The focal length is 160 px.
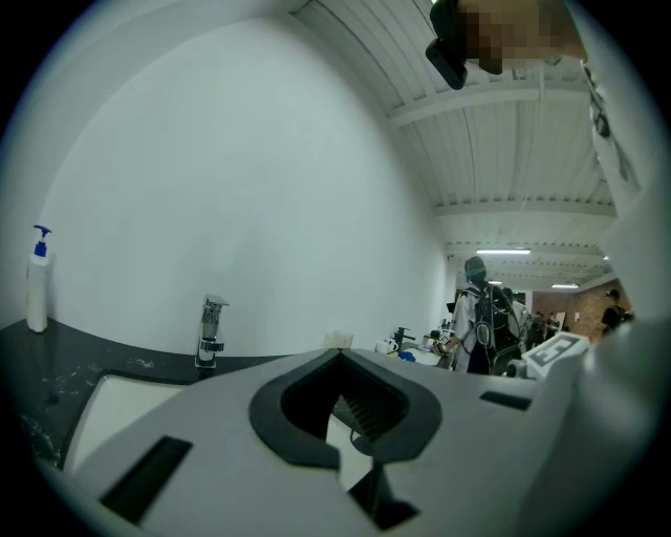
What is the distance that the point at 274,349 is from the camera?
48.2cm

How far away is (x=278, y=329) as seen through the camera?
0.497m

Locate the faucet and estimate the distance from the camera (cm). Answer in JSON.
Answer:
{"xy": [210, 330], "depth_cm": 28.6}

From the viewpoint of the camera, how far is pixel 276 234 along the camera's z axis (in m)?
0.491

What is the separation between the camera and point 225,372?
29.4cm

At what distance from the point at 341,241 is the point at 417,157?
6.283 ft

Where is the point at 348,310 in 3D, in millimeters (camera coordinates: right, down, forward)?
(60, 211, 768)

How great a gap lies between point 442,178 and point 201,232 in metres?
2.680

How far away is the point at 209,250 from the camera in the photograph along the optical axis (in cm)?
34.9

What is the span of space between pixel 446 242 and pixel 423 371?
4120 mm

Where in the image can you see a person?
[478, 320]

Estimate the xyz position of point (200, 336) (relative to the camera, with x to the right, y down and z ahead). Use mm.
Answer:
(-301, 150, 273)

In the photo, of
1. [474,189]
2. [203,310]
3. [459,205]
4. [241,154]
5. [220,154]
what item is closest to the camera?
[203,310]

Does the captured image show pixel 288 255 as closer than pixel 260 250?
No

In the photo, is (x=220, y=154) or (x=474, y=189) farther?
(x=474, y=189)

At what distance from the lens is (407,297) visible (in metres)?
1.396

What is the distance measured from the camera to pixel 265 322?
466 millimetres

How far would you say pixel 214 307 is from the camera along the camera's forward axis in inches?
11.79

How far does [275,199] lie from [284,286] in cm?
29.3
